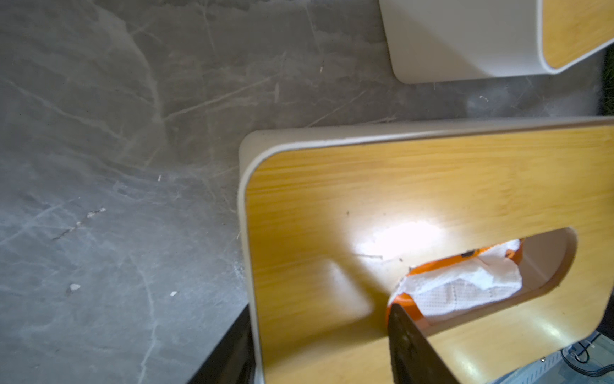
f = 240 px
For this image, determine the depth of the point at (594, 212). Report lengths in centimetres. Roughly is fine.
11 centimetres.
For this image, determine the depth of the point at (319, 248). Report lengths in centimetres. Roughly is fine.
8 centimetres.
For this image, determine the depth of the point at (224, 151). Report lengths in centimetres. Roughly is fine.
15 centimetres.
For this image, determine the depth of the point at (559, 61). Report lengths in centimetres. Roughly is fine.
9 centimetres.
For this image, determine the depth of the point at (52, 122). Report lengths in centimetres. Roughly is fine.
12 centimetres.
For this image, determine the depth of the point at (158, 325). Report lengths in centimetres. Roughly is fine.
17 centimetres.
